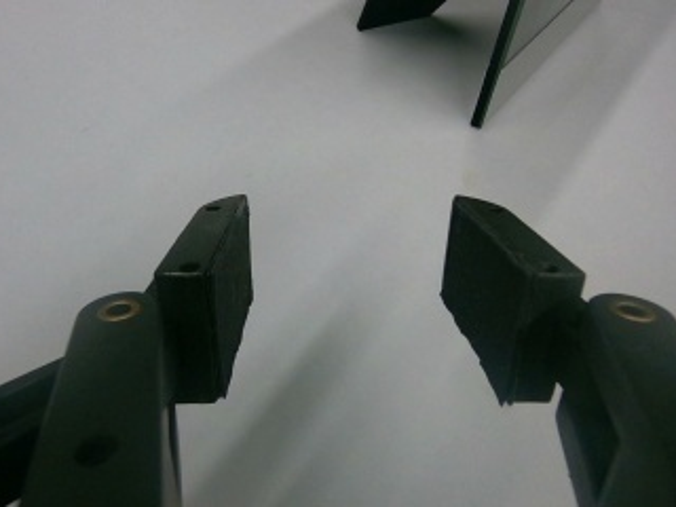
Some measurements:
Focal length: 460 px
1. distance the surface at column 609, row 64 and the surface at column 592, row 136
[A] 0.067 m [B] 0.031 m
A
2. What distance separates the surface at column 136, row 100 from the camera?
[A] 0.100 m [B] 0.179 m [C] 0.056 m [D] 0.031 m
B
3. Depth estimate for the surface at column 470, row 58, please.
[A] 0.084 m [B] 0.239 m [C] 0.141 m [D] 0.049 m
B
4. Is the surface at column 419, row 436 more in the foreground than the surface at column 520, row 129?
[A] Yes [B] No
A
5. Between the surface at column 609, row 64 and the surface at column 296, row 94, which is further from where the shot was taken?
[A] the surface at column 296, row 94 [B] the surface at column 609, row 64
B
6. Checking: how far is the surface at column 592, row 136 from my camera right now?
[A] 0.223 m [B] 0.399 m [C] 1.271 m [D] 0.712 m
A
